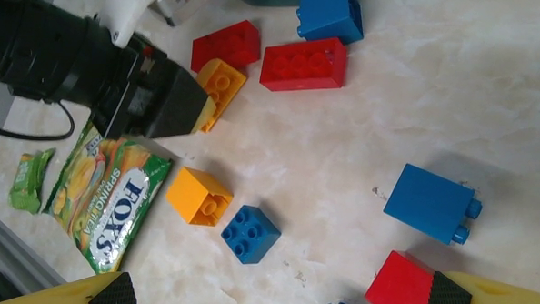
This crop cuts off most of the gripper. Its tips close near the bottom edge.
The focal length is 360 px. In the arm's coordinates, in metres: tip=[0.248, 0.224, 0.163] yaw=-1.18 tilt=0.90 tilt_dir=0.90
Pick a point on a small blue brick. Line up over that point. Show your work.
Small blue brick: pixel (427, 201)
Going straight down, the gripper lands at: (399, 277)
Offset right in the picture ~ 0.020 m
Offset up in the picture ~ 0.040 m
Picture right, in the arm's axes = (cos(yaw), sin(yaw)) = (cos(-1.18), sin(-1.18)) = (0.381, -0.925)
Picture up, in the arm's axes = (-sin(yaw), cos(yaw)) = (0.925, 0.381)
Move = offset right * picture right + offset up * picture up = 0.020 * (0.381, -0.925) + 0.040 * (0.925, 0.381) = (0.045, -0.003) m
Target = tip + move = (0.248, 0.224) + (0.045, -0.003) = (0.293, 0.221) m
Length of the move = sqrt(0.045**2 + (-0.003)**2) = 0.045 m
Lined up to begin with (within 0.02 m)? 0.045 >= 0.02, so no
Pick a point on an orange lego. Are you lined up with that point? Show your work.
Orange lego: pixel (201, 200)
Going straight down, the gripper lands at: (399, 277)
Offset right in the picture ~ -0.144 m
Offset up in the picture ~ 0.055 m
Picture right, in the arm's axes = (cos(yaw), sin(yaw)) = (cos(-1.18), sin(-1.18)) = (0.381, -0.925)
Picture up, in the arm's axes = (-sin(yaw), cos(yaw)) = (0.925, 0.381)
Move = offset right * picture right + offset up * picture up = -0.144 * (0.381, -0.925) + 0.055 * (0.925, 0.381) = (-0.004, 0.154) m
Target = tip + move = (0.248, 0.224) + (-0.004, 0.154) = (0.244, 0.378) m
Length of the move = sqrt((-0.004)**2 + 0.154**2) = 0.154 m
Lined up (within 0.02 m)? 0.154 >= 0.02, so no
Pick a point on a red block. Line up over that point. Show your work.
Red block: pixel (304, 65)
Going straight down, the gripper lands at: (399, 277)
Offset right in the picture ~ -0.057 m
Offset up in the picture ~ 0.151 m
Picture right, in the arm's axes = (cos(yaw), sin(yaw)) = (cos(-1.18), sin(-1.18)) = (0.381, -0.925)
Picture up, in the arm's axes = (-sin(yaw), cos(yaw)) = (0.925, 0.381)
Move = offset right * picture right + offset up * picture up = -0.057 * (0.381, -0.925) + 0.151 * (0.925, 0.381) = (0.118, 0.110) m
Target = tip + move = (0.248, 0.224) + (0.118, 0.110) = (0.366, 0.334) m
Length of the move = sqrt(0.118**2 + 0.110**2) = 0.161 m
Lined up to begin with (within 0.02 m)? 0.161 >= 0.02, so no
